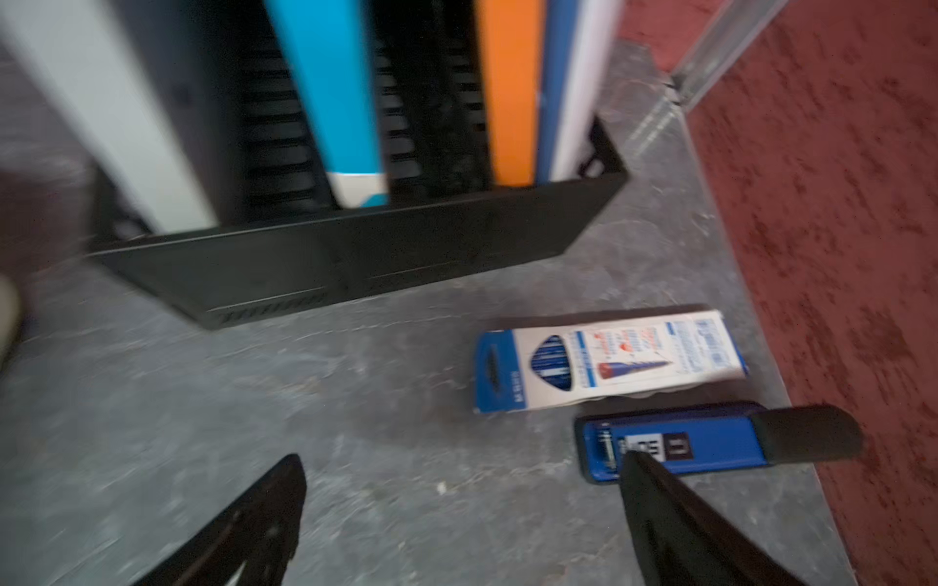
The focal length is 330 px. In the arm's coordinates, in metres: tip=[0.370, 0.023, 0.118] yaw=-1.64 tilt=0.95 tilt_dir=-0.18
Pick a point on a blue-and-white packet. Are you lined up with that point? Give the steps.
Blue-and-white packet: at (608, 355)
Going straight down, the gripper lands at: (435, 473)
Error right in the image ≈ 0.110 m
Error up in the image ≈ 0.066 m
Image right, in the arm's axes = (cos(yaw), sin(yaw)) = (cos(-1.64), sin(-1.64)) = (-0.069, -0.998)
Image up, in the arm's axes = (-sin(yaw), cos(yaw)) = (0.998, -0.069)
Move = error right * image right + error up * image up = 0.110 * (-0.069, -0.998) + 0.066 * (0.998, -0.069) = (0.058, -0.114) m
Target = tip + move = (0.370, 0.023) + (0.058, -0.114) = (0.428, -0.091) m
Length of the move = sqrt(0.058^2 + (-0.114)^2) = 0.128 m
Lined up (within 0.02 m)? 0.128 >= 0.02, so no
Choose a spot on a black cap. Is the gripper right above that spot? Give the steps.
Black cap: at (809, 435)
Going straight down, the gripper lands at: (435, 473)
Error right in the image ≈ 0.203 m
Error up in the image ≈ 0.019 m
Image right, in the arm's axes = (cos(yaw), sin(yaw)) = (cos(-1.64), sin(-1.64)) = (-0.069, -0.998)
Image up, in the arm's axes = (-sin(yaw), cos(yaw)) = (0.998, -0.069)
Move = error right * image right + error up * image up = 0.203 * (-0.069, -0.998) + 0.019 * (0.998, -0.069) = (0.005, -0.204) m
Target = tip + move = (0.370, 0.023) + (0.005, -0.204) = (0.375, -0.181) m
Length of the move = sqrt(0.005^2 + (-0.204)^2) = 0.204 m
Lined up (within 0.02 m)? 0.204 >= 0.02, so no
